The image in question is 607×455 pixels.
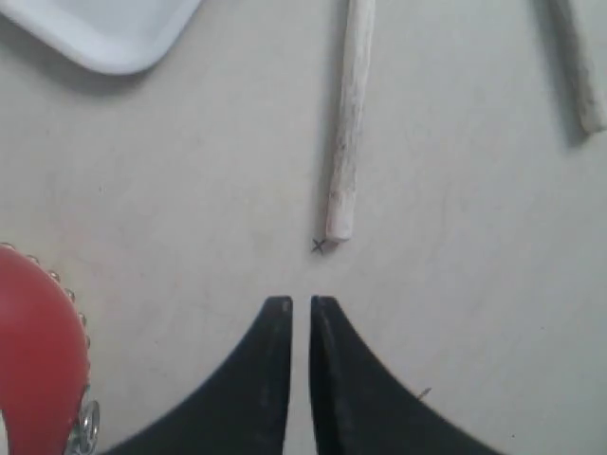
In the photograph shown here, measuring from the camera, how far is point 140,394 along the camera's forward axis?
0.244 metres

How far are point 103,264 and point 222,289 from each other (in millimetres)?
60

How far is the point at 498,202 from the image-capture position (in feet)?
0.871

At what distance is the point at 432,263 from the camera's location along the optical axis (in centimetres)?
26.2

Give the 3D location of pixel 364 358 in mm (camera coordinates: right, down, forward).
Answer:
(12, 28, 86)

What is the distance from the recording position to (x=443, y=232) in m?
0.262

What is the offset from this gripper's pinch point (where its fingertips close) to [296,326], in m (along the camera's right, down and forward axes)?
(-0.005, 0.033, 0.134)

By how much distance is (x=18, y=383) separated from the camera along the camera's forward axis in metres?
0.152

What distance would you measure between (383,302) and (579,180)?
0.439 feet

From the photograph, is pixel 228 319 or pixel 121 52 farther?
pixel 228 319

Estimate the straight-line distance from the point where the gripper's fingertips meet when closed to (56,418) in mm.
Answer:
108

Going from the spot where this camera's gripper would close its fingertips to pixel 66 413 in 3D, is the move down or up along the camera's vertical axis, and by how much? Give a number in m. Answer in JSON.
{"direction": "down", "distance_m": 0.044}

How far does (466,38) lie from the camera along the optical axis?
256 millimetres

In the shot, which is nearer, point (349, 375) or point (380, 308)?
point (349, 375)

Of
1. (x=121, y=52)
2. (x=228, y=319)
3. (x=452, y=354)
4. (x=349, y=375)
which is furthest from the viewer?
(x=452, y=354)

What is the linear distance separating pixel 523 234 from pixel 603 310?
0.233 ft

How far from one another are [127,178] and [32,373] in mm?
104

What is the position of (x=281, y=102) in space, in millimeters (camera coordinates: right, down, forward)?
(-11, -54, 244)

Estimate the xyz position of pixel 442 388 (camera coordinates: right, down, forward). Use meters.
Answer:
(0.080, 0.104, 0.269)

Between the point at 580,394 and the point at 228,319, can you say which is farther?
the point at 580,394

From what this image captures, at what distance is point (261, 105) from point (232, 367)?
180mm

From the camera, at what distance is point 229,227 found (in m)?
0.245

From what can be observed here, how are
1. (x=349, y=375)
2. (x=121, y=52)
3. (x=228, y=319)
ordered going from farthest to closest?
(x=228, y=319) → (x=121, y=52) → (x=349, y=375)

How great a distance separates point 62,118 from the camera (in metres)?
0.229

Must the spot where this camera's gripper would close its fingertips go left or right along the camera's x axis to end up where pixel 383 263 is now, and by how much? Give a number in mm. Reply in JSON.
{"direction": "right", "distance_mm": 44}

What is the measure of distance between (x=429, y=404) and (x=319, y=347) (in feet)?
0.633

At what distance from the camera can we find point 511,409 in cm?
27.6
